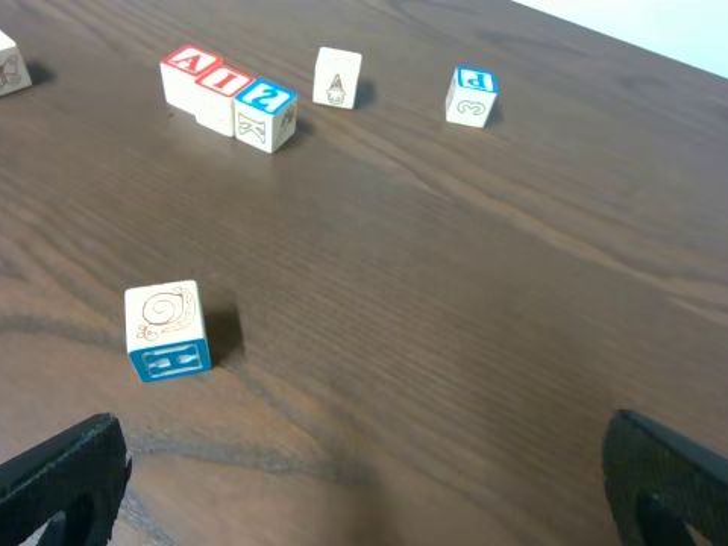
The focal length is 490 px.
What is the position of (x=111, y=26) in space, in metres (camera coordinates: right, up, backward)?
(-0.200, 0.195, -0.382)

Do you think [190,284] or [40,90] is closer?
[190,284]

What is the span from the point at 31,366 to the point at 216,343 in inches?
3.10

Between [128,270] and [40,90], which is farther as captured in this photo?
[40,90]

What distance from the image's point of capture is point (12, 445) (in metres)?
0.192

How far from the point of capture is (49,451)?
75 millimetres

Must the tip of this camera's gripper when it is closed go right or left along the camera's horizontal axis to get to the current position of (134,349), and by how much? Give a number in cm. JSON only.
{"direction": "left", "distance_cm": 8.9}

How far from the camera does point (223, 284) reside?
0.832 feet

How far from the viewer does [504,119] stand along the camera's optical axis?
39.0 cm

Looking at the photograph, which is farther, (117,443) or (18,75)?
(18,75)

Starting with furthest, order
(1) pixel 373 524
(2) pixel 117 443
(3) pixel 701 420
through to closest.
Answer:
1. (3) pixel 701 420
2. (1) pixel 373 524
3. (2) pixel 117 443

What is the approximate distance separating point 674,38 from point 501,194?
1.185 feet

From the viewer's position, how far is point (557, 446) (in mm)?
228

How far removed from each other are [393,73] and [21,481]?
1.301 ft

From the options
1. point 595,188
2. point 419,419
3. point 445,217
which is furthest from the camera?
point 595,188

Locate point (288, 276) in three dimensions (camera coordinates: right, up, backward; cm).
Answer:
(-4.0, -0.2, -26.3)

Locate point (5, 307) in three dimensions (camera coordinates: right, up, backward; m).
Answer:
(-0.168, -0.016, -0.226)

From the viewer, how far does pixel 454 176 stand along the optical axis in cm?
33.6

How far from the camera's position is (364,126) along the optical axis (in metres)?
0.354

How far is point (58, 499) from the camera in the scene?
75 mm

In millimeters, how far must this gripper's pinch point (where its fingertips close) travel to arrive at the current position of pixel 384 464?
126

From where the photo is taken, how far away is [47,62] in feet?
1.122

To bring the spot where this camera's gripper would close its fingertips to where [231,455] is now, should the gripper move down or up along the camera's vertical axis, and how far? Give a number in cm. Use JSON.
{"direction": "down", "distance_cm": 4.1}

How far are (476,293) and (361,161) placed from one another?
4.73 inches

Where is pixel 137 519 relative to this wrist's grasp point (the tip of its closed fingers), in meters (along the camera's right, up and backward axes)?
(-0.084, -0.059, -0.089)

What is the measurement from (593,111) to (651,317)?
8.36 inches
